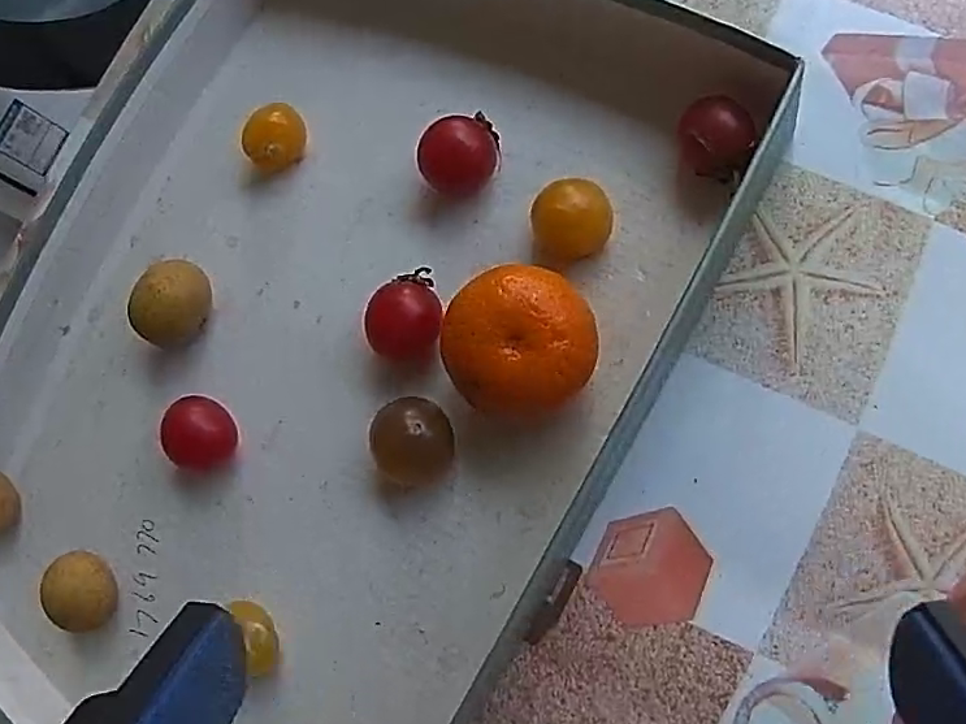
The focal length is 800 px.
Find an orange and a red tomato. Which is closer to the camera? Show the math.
Orange: at (518, 339), depth ≈ 18.3 cm
Red tomato: at (404, 323), depth ≈ 21.0 cm
Comparison: 18.3 < 21.0
Answer: orange
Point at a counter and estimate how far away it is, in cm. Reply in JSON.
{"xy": [951, 307], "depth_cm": 20.1}
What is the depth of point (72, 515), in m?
0.243
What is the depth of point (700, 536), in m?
0.205
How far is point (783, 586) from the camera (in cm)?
19.8
